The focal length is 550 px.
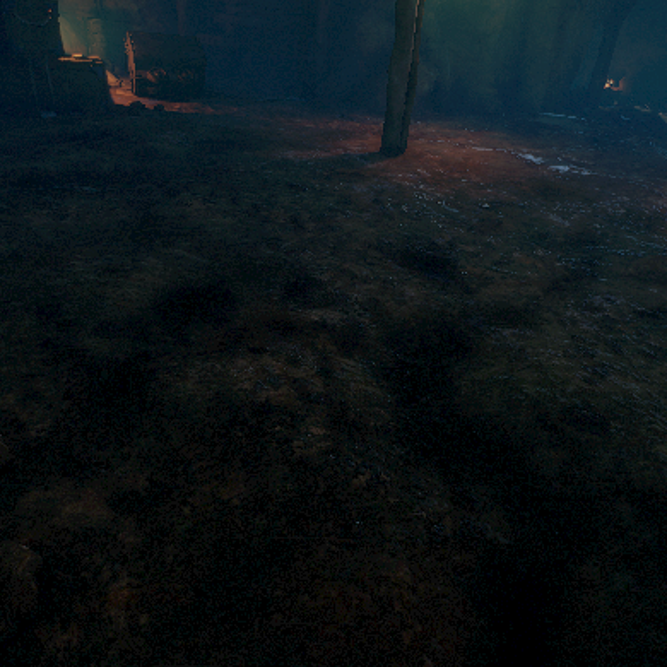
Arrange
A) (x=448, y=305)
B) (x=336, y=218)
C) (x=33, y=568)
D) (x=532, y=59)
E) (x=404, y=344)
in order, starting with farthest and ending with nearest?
(x=532, y=59), (x=336, y=218), (x=448, y=305), (x=404, y=344), (x=33, y=568)

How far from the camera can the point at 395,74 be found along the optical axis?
29.7ft

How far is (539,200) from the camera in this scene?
25.9 feet

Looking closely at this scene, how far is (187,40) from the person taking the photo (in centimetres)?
1234

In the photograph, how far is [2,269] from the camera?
15.6ft

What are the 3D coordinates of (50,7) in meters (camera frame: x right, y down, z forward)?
(-4.76, -5.56, 9.71)

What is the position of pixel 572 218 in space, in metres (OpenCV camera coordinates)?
(3.31, -1.60, 7.23)

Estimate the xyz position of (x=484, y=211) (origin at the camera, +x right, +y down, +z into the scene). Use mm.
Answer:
(2049, -1643, 7117)

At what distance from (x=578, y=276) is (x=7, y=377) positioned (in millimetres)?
5014

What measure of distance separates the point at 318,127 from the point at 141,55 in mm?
4034

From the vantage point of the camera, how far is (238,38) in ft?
46.8

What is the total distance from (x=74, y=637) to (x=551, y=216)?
22.9 ft

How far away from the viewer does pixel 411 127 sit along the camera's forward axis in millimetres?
12136

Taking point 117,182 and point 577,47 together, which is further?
point 577,47

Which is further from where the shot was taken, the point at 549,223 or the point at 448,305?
the point at 549,223

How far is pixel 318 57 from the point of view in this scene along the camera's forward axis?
1395 cm

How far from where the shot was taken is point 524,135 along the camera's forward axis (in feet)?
41.9

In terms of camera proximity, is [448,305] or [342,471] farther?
[448,305]

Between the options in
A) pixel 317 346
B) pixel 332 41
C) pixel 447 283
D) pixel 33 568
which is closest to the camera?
pixel 33 568

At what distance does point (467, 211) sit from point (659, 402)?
4.12 metres

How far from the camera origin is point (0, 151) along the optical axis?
771 centimetres

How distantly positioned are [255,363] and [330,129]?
8.96m

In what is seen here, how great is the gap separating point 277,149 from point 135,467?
25.1 ft
